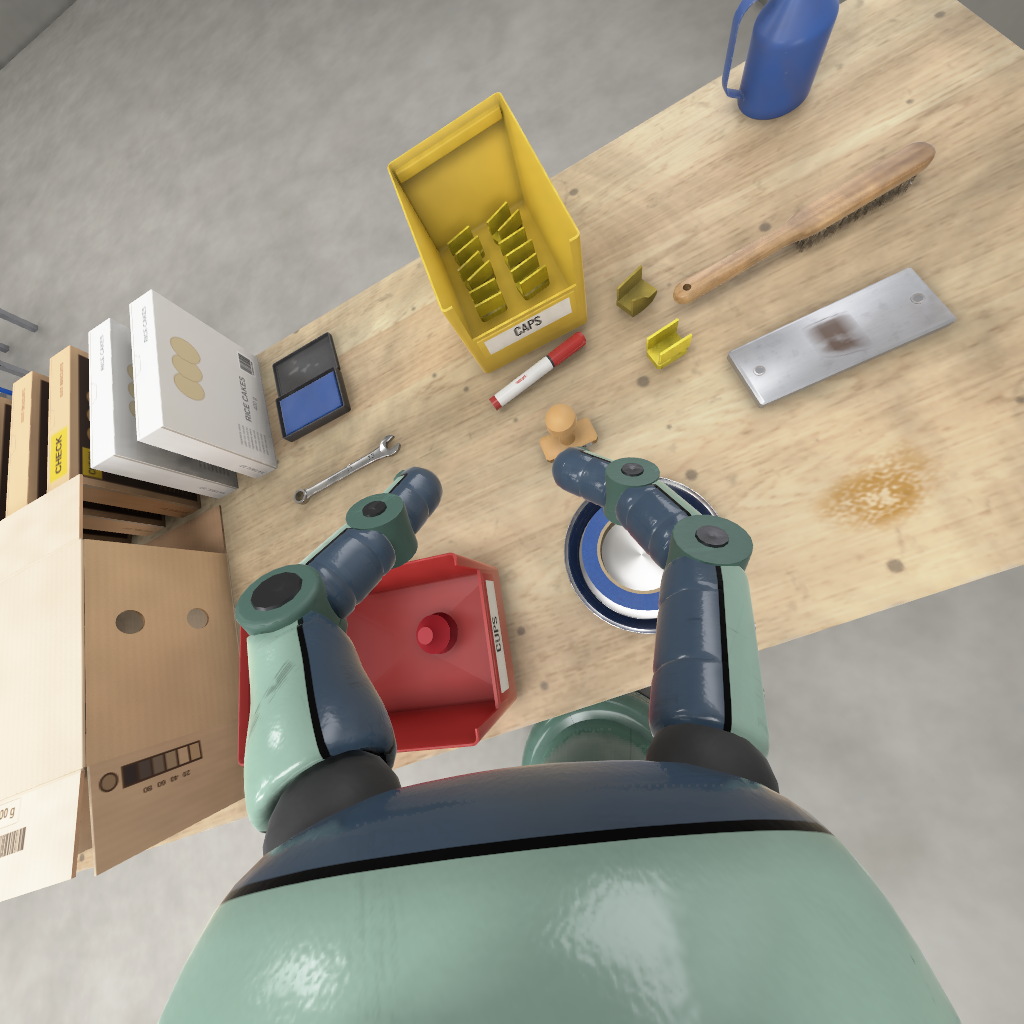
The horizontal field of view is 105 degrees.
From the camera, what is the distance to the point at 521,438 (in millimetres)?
471

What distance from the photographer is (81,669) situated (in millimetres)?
372

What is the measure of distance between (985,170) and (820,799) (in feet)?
4.277

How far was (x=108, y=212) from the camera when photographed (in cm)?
271.1

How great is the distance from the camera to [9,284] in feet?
9.546

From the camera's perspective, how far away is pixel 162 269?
7.797 ft

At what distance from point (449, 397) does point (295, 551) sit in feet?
0.981

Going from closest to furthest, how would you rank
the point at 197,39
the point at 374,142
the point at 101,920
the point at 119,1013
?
1. the point at 119,1013
2. the point at 101,920
3. the point at 374,142
4. the point at 197,39

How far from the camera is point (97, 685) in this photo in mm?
378

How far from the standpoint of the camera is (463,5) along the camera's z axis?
6.845 feet

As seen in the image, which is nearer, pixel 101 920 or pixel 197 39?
pixel 101 920

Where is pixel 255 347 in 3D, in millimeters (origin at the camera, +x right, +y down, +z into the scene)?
(-1322, -848, 1991)

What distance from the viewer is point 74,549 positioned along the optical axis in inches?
16.19

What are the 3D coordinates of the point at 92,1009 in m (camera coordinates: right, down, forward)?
(-1.605, 1.903, 1.477)

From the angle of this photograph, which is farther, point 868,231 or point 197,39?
point 197,39

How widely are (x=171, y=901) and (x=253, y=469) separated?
2.030m

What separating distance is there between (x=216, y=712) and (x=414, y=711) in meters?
0.252

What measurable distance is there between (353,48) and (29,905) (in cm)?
462.9

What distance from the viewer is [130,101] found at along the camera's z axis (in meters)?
2.971

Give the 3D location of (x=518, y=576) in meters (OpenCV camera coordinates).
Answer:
(0.007, 0.073, 0.437)

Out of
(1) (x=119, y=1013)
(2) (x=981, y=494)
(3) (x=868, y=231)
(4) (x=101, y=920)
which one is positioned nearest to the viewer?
(2) (x=981, y=494)

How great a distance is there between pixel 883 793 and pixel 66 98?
682.9 centimetres

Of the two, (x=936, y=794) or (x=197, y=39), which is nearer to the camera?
(x=936, y=794)
